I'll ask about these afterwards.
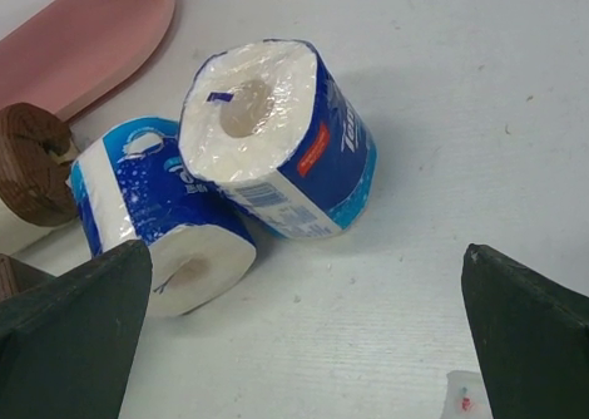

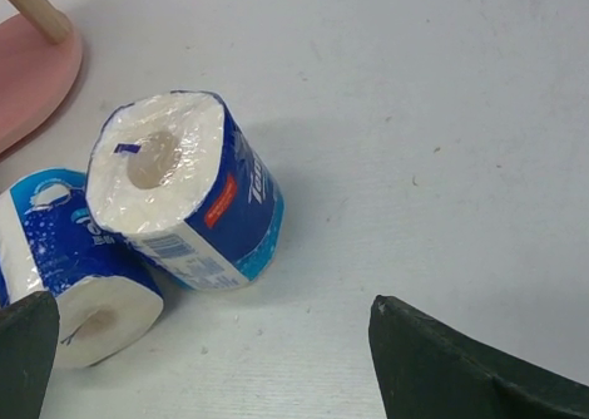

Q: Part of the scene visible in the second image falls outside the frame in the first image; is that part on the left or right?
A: right
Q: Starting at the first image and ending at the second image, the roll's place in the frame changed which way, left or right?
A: left
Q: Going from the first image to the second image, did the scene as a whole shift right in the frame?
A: no
